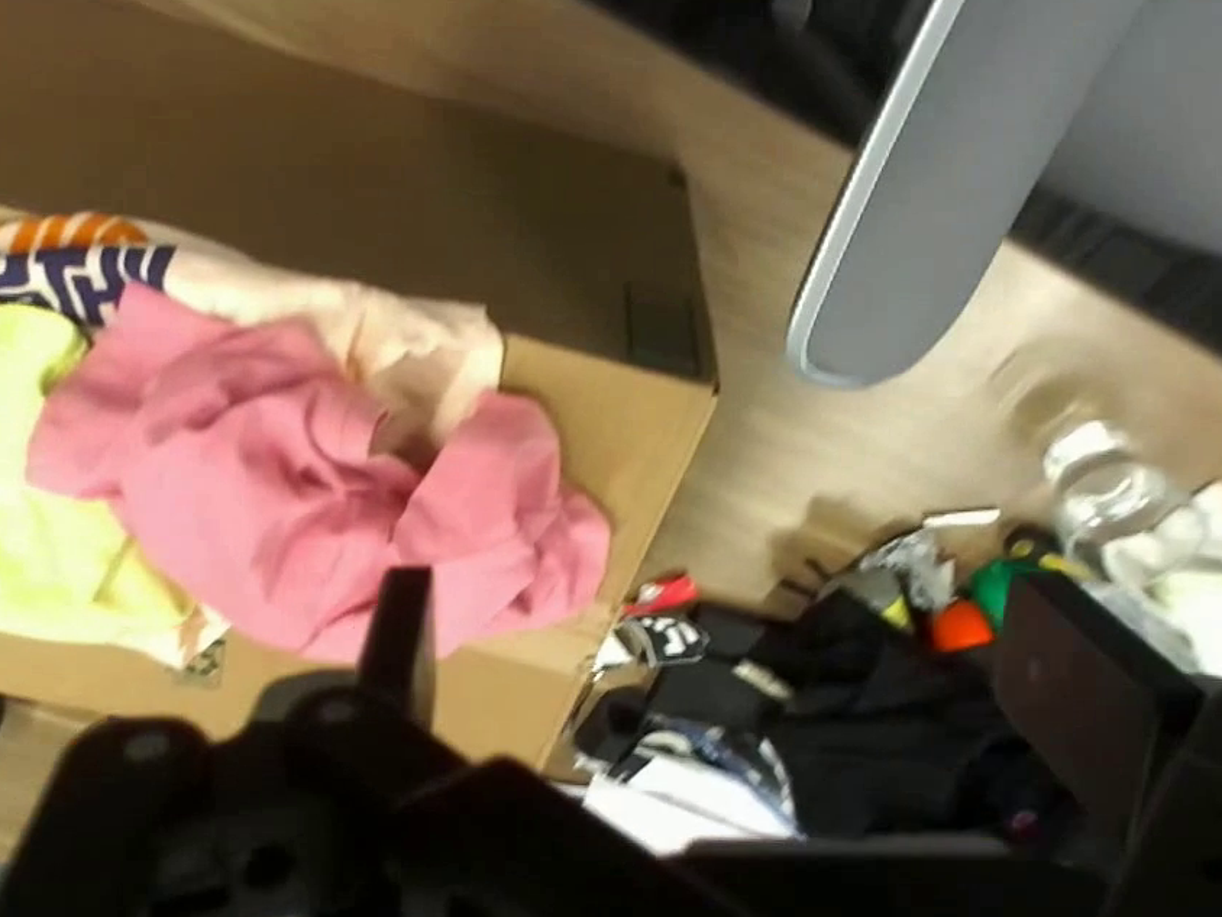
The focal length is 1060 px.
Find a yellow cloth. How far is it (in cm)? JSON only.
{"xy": [44, 572], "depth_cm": 51.1}
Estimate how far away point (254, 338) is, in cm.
44.9
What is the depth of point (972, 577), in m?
0.927
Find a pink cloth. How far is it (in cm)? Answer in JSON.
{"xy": [204, 428], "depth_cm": 42.8}
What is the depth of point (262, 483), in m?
0.430
